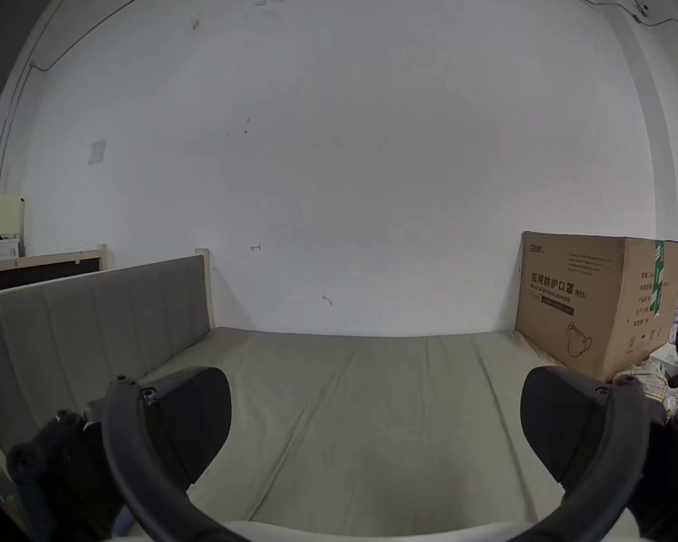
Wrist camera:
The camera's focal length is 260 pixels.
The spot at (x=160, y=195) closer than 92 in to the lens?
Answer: yep
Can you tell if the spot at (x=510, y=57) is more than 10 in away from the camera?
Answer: yep
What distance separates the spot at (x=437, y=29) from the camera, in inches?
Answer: Roughly 33.4 in.
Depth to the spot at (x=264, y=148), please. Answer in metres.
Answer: Depth: 1.067 m.
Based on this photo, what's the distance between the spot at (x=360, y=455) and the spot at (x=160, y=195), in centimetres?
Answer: I get 145.4 cm.
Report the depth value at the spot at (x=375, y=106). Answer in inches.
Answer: Its depth is about 38.5 in.
